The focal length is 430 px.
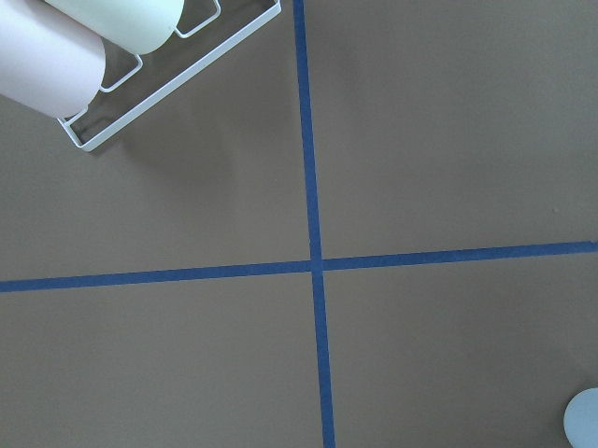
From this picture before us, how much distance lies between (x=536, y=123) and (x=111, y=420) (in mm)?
454

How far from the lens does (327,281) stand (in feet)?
1.242

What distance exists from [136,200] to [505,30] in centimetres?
36.5

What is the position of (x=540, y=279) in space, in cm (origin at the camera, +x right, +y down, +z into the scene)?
(20.4, 4.5, 36.7)

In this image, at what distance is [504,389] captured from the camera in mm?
361

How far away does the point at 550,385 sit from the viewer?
0.359 meters

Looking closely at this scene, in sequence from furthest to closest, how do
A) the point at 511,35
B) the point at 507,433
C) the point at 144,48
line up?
the point at 511,35
the point at 507,433
the point at 144,48

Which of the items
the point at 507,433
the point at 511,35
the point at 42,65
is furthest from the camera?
the point at 511,35

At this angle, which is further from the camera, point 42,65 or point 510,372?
point 510,372

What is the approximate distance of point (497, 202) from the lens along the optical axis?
1.229 feet

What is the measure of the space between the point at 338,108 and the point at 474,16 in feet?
0.484

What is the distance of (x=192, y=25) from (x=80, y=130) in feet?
0.465

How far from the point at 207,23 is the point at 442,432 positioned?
0.415 m

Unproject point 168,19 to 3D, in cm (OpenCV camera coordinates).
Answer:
(-9.3, -14.7, 30.8)

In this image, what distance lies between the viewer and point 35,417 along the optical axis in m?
0.387

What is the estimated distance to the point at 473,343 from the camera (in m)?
0.366

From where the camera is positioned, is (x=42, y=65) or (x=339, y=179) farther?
(x=339, y=179)

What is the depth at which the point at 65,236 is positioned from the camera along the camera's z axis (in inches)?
15.68

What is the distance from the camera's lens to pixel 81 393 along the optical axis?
0.385m

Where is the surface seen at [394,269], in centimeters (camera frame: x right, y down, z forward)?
(8.2, 3.7, 37.6)

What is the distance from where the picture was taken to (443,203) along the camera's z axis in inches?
14.86

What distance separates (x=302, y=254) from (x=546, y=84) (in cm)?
26.1

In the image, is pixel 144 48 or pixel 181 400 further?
pixel 181 400
